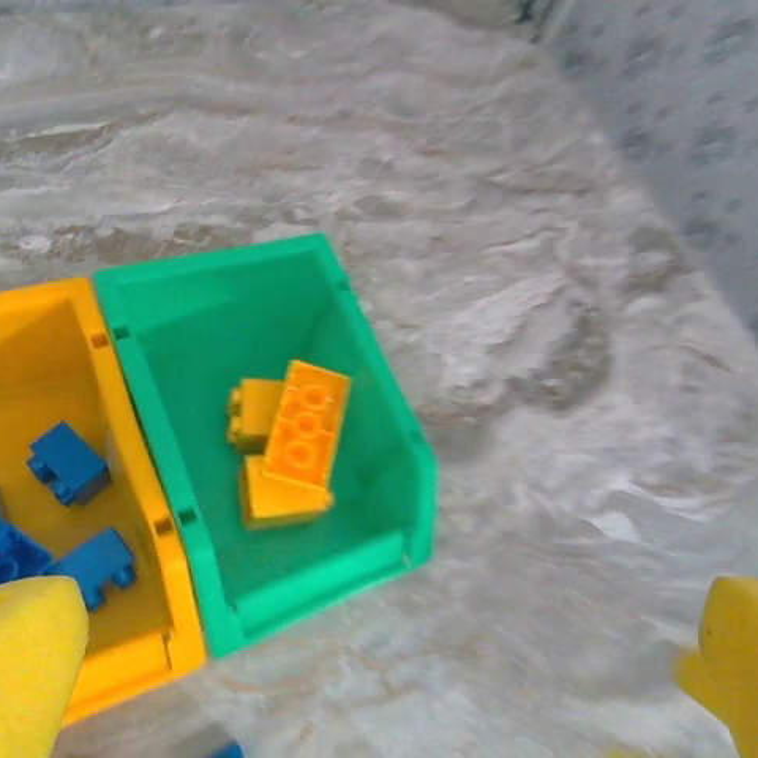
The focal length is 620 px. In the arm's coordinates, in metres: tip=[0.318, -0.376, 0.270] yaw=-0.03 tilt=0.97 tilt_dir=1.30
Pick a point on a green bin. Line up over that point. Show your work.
Green bin: at (187, 340)
Going straight down, the gripper lands at: (229, 678)
Offset right in the image ≈ -0.045 m
Offset up in the image ≈ 0.176 m
Image right, in the arm's axes = (cos(yaw), sin(yaw)) = (cos(-0.03), sin(-0.03)) = (1.000, -0.030)
Image up, in the arm's axes = (-sin(yaw), cos(yaw)) = (0.030, 1.000)
Move = offset right × image right + offset up × image up = -0.045 × (1.000, -0.030) + 0.176 × (0.030, 1.000) = (-0.040, 0.177) m
New position = tip + move = (0.318, -0.376) + (-0.040, 0.177) = (0.278, -0.199) m
Length of the move = √((-0.040)² + 0.177²) = 0.181 m
Already lined up (within 0.02 m)? 0.181 ≥ 0.02, so no
